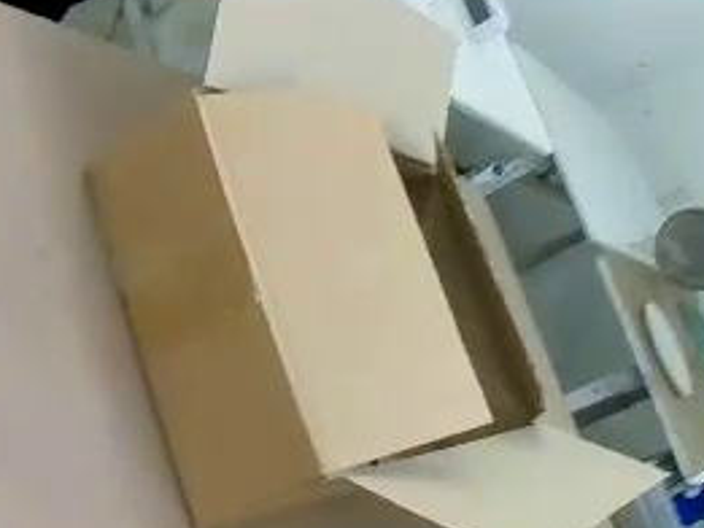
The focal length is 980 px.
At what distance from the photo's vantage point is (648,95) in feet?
11.09

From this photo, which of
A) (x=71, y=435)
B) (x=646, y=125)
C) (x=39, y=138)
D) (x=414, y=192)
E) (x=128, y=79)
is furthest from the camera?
(x=646, y=125)

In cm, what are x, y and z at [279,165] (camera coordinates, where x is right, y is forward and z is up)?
(-4.4, 58.7, 5.9)

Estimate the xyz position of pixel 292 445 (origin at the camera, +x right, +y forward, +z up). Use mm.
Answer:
(-34, 528, -99)

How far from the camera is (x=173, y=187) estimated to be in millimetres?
583

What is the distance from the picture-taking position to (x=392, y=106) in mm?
785

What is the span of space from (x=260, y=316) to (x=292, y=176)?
3.75 inches

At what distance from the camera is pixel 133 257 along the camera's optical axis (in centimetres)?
60.2

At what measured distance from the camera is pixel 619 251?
2378 mm

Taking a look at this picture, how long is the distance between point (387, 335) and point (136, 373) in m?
0.15

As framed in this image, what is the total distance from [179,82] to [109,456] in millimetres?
347

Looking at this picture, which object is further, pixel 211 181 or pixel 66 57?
pixel 66 57

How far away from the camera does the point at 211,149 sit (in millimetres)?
569

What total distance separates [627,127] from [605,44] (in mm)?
433

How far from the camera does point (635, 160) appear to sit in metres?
3.36

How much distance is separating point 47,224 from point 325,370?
0.629 ft

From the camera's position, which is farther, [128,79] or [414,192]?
[414,192]

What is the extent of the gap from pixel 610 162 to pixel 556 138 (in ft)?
1.80

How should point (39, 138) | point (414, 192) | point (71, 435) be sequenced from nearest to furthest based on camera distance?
1. point (71, 435)
2. point (39, 138)
3. point (414, 192)

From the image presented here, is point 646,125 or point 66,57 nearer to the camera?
point 66,57

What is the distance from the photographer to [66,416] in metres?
0.52

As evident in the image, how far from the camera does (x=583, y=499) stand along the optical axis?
23.17 inches

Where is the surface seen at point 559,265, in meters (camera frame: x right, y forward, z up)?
(0.689, 3.202, -0.002)
